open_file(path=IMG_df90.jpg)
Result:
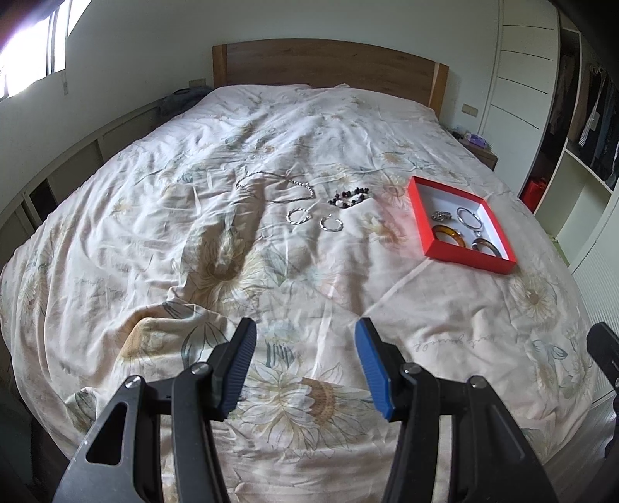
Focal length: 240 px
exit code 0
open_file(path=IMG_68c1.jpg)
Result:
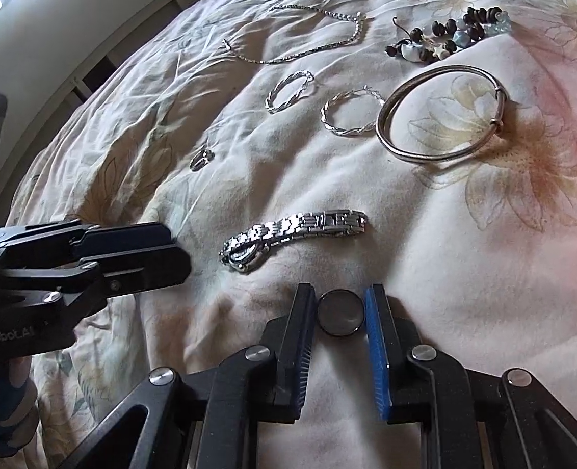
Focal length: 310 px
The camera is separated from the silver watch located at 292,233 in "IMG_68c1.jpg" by 138 mm.
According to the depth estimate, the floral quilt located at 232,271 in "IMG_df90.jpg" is 321 mm from the camera.
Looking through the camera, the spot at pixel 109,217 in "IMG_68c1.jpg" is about 231 mm away.
